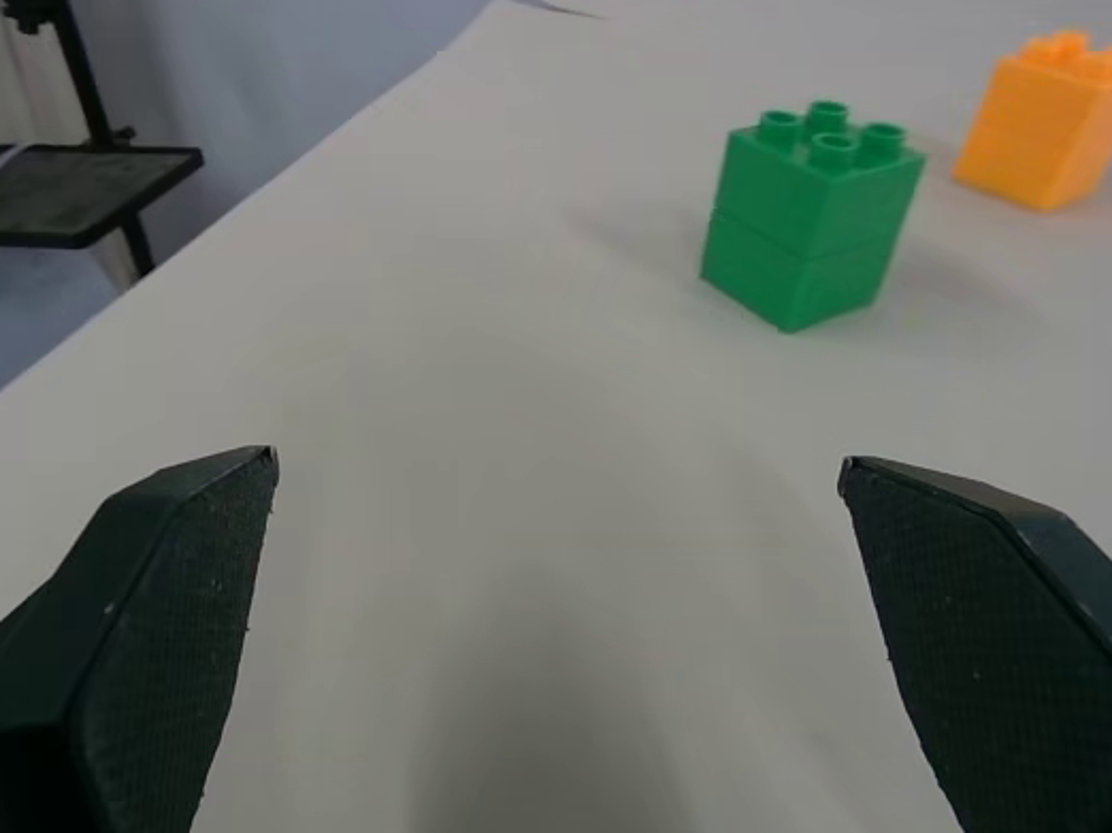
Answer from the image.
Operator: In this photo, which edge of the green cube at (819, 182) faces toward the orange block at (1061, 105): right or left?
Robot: right
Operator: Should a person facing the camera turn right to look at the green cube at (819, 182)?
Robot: no
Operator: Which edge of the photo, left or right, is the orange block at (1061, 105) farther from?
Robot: left
